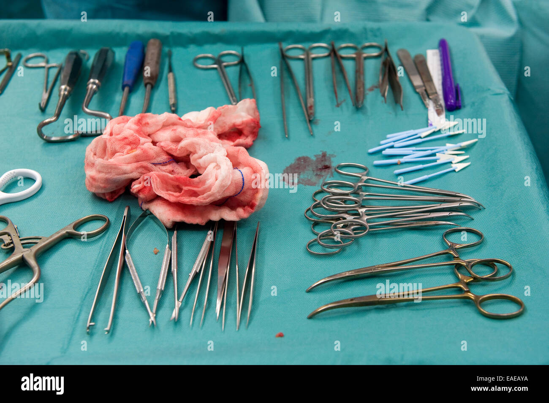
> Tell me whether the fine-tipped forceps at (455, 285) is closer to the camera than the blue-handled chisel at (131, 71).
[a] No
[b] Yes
b
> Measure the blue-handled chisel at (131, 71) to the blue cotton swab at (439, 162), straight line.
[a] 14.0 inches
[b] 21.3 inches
a
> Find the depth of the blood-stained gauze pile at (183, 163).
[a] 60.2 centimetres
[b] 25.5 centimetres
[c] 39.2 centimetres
a
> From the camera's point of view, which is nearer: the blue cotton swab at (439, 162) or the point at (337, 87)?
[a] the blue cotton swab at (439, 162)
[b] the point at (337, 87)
a
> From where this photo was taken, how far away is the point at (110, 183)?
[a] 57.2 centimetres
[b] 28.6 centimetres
a
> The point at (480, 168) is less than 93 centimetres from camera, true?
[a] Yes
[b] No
a
